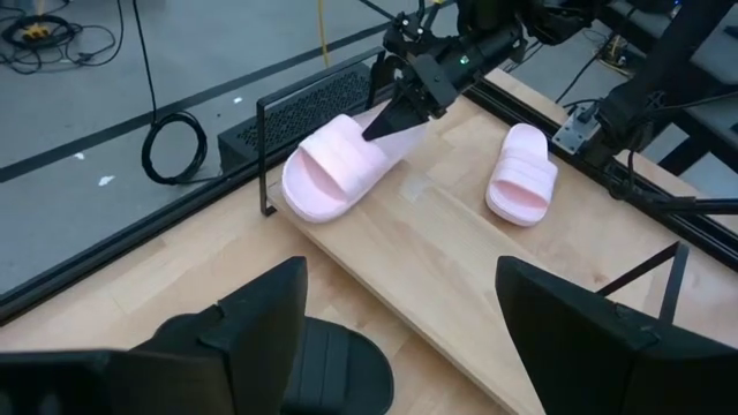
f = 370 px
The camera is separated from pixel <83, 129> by 166 cm.
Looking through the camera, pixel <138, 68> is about 199 cm away.
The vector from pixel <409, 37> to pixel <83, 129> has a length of 184 cm.
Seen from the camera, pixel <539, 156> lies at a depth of 65 cm.
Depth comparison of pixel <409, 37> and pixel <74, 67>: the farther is pixel <74, 67>.
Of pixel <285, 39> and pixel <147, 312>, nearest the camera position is pixel <147, 312>.
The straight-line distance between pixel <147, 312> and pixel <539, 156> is 63 cm.
